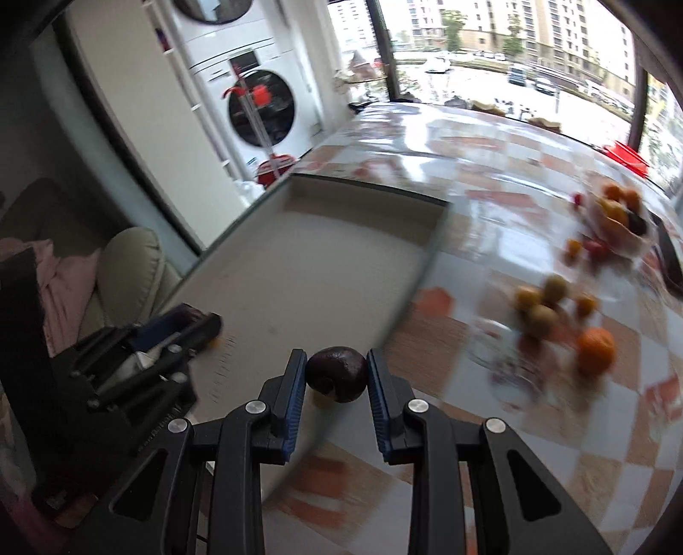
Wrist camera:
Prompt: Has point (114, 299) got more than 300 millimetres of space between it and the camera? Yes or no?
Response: Yes.

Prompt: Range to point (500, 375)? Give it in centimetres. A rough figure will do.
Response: About 16 centimetres.

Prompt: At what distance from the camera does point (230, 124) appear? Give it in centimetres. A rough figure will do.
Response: About 106 centimetres.

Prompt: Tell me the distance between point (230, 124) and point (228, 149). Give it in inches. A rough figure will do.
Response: About 6 inches.

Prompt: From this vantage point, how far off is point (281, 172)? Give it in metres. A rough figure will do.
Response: About 1.22 metres.

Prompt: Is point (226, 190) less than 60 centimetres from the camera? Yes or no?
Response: No.

